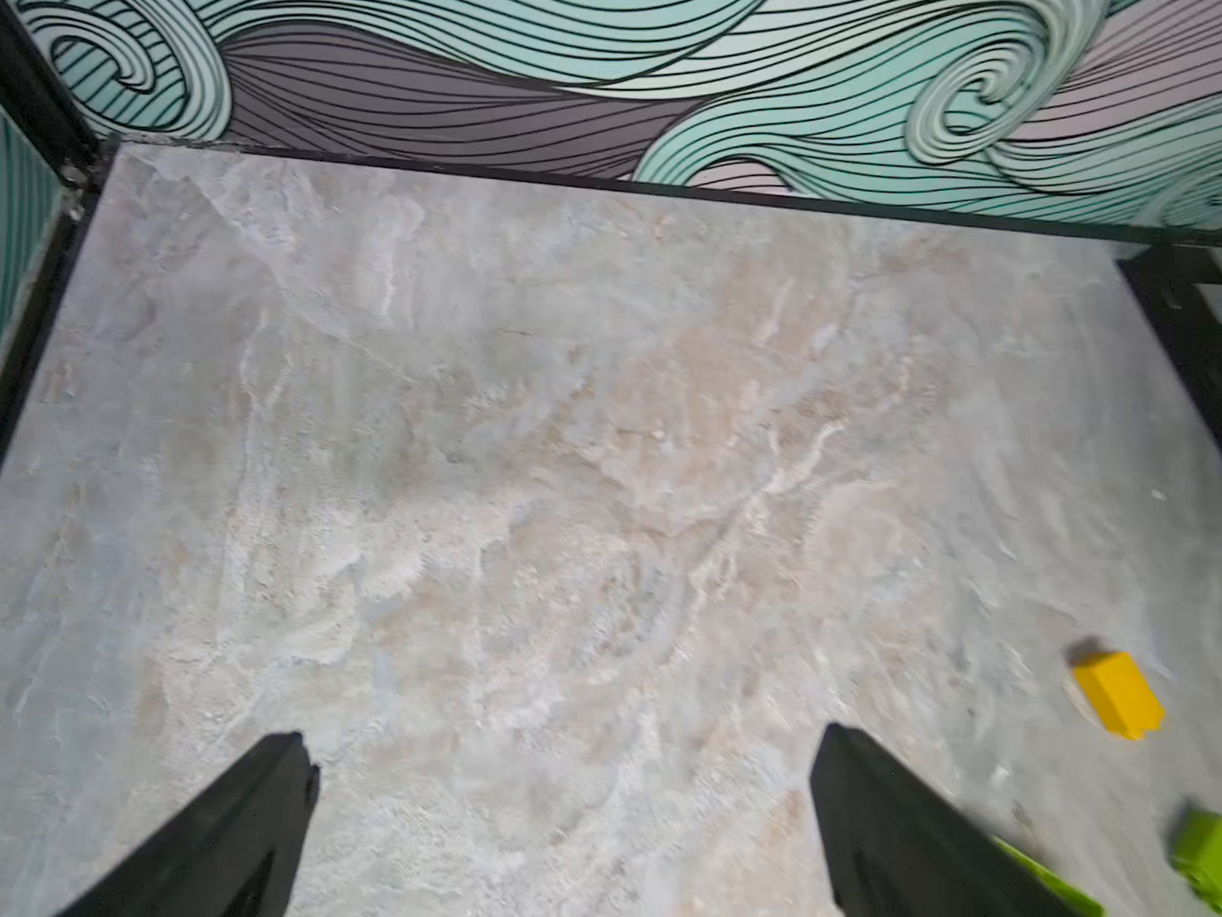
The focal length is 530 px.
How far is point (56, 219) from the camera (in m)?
0.40
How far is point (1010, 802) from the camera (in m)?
0.31
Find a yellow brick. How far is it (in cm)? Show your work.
Location: (1113, 682)
Edge pixels: (1095, 710), (1145, 680)
Span in the image = sqrt((1145 - 1095)^2 + (710 - 680)^2) = 58 px
Physical span ≈ 3.8 cm
Distance from the camera = focal length * physical span / span in the image = 530 * 3.8 / 58 = 34.7 cm
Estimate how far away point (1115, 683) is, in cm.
33.7
